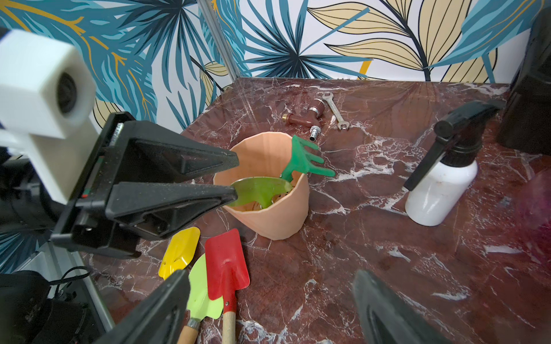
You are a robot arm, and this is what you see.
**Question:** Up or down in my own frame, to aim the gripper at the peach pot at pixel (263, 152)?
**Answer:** Down.

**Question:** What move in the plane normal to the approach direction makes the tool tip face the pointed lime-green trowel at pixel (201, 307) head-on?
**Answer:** 107 millimetres left; 221 millimetres down.

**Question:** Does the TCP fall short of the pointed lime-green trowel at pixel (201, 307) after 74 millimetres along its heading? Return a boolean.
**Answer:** True

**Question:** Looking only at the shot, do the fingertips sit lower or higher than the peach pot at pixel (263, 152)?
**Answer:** Lower.

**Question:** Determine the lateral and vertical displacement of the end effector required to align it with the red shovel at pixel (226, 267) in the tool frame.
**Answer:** 76 millimetres left; 194 millimetres down.

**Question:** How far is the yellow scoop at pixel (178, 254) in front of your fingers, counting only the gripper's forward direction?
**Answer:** 178 millimetres.

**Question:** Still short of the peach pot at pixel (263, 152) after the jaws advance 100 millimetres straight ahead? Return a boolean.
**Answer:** True

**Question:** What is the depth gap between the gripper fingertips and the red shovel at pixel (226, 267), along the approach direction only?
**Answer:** 159 millimetres.

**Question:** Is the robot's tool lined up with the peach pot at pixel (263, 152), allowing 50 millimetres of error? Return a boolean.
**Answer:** True

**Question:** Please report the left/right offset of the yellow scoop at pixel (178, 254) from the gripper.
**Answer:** 164 millimetres left.

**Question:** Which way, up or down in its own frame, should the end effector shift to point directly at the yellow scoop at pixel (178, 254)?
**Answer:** Down.

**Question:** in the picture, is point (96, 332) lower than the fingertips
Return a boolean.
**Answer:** True.

